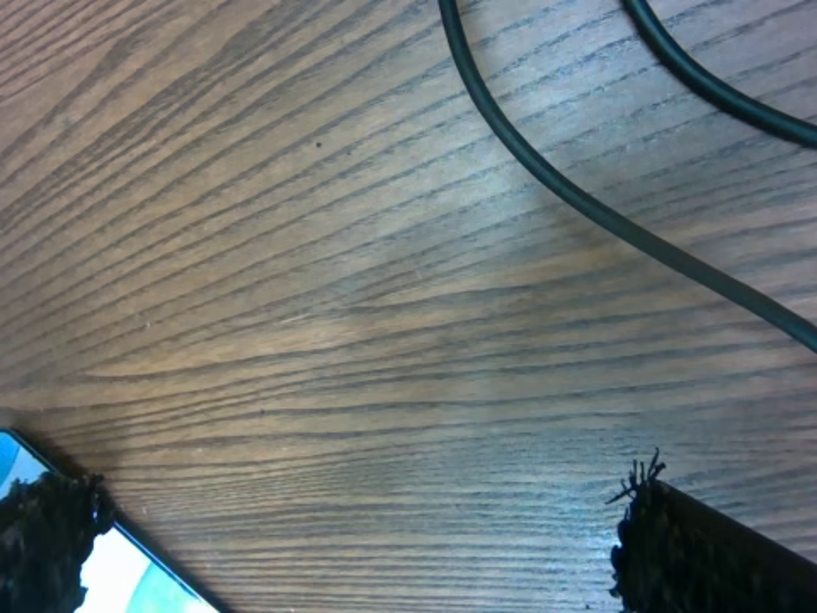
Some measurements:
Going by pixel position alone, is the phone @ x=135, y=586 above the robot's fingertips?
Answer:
no
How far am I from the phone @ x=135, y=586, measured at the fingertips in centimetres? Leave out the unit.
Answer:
20.7
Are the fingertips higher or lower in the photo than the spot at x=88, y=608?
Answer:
higher
